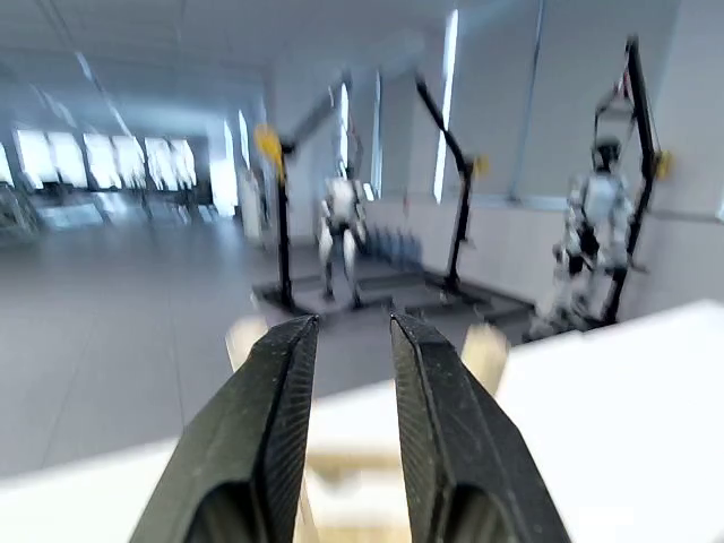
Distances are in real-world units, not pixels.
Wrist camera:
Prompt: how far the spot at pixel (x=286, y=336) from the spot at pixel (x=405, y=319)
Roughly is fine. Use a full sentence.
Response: As the crow flies, the spot at pixel (x=286, y=336) to the spot at pixel (x=405, y=319) is 3 cm.

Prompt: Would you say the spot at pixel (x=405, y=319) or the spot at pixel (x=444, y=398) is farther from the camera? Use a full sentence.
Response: Comparing the spot at pixel (x=444, y=398) and the spot at pixel (x=405, y=319), the more distant object is the spot at pixel (x=405, y=319).

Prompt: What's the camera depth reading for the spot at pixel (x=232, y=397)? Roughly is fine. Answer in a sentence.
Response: The distance between the camera and the spot at pixel (x=232, y=397) comes out to 6 cm.

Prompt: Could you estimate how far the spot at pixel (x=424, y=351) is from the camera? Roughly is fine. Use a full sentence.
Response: The picture puts the spot at pixel (x=424, y=351) at a depth of 7 cm.

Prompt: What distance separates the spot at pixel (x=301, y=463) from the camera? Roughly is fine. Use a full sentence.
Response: The distance between the lens and the spot at pixel (x=301, y=463) is 7 cm.

